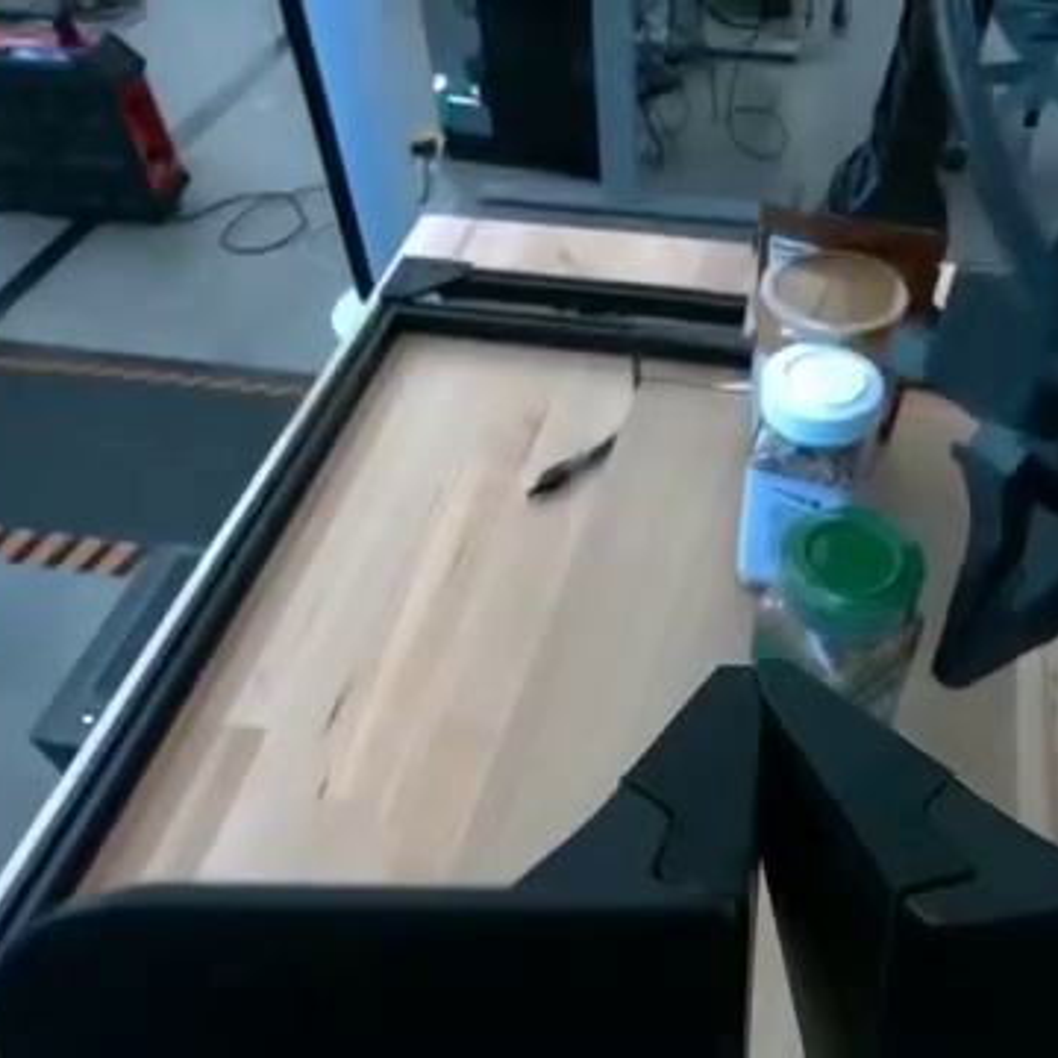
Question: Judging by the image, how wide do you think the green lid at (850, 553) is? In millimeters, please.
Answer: around 43 mm

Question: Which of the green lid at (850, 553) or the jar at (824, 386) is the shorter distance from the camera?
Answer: the green lid

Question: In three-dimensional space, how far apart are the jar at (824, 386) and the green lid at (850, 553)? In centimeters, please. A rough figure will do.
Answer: around 8 cm

